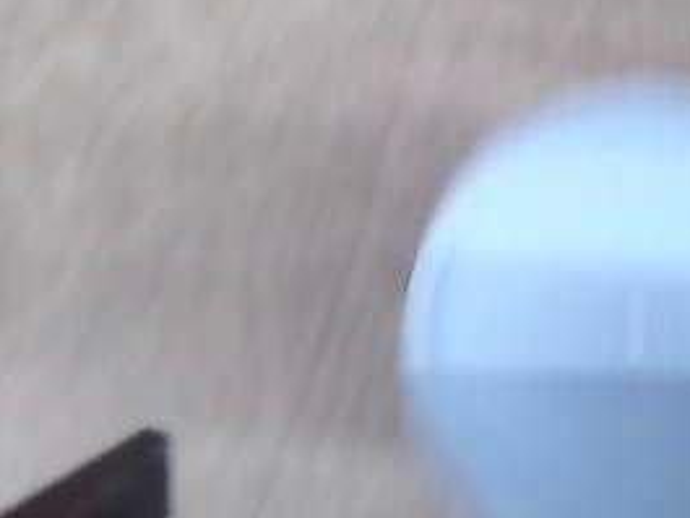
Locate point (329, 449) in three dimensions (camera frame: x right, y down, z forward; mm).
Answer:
(-3, 40, 256)

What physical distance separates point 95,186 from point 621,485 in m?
0.184

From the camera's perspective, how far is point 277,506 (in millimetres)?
257

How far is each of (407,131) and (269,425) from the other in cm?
7.2

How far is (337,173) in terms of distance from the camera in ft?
0.889

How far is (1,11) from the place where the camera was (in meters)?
0.308

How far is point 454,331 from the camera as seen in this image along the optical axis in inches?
5.68

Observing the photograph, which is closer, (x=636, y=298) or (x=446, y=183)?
(x=636, y=298)

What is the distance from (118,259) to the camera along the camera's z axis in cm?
28.2

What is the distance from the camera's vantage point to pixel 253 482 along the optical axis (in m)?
0.260

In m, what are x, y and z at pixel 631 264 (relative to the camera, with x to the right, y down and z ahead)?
(0.034, 0.001, 0.140)

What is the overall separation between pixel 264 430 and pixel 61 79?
0.102m

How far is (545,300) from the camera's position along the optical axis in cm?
14.2

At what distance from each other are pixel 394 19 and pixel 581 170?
0.463 ft

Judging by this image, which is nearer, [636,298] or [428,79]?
[636,298]

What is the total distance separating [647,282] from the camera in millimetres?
138

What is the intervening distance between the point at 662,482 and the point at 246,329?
14.8 centimetres

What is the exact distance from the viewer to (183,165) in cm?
28.3

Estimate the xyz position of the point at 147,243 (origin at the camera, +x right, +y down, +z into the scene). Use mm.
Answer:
(-45, -4, 281)

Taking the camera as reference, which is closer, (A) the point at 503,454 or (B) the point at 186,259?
(A) the point at 503,454
